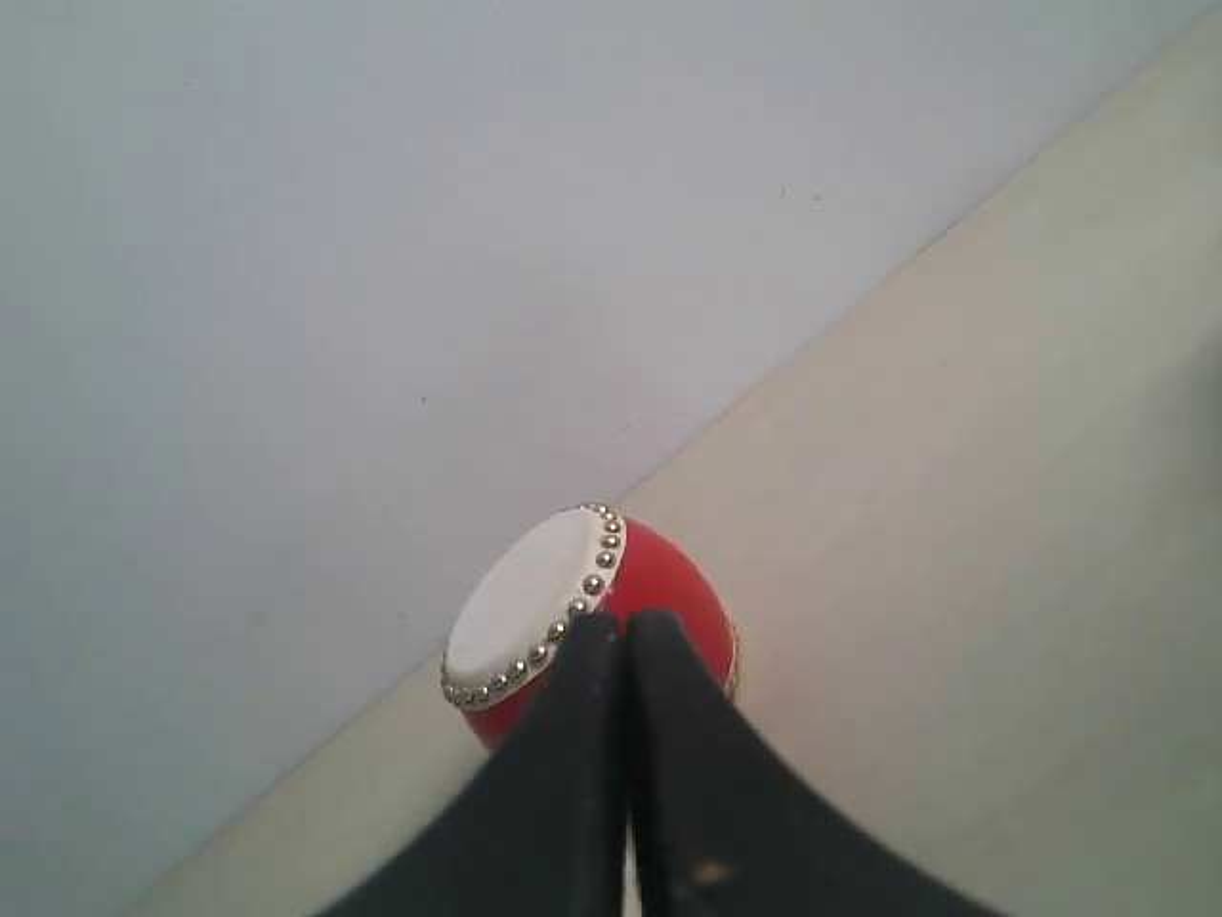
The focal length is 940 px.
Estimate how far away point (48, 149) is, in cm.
58.5
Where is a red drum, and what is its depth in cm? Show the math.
Position in the image: (587, 562)
Edges: (446, 647), (709, 588)
Size in the image = sqrt((709 - 446)**2 + (647 - 588)**2) = 270 px
Real size ~ 13.5 cm
Depth = focal length * real size / size in the image = 940 * 13.5 / 270 = 47.0 cm
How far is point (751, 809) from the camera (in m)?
0.074
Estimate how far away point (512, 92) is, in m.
0.588
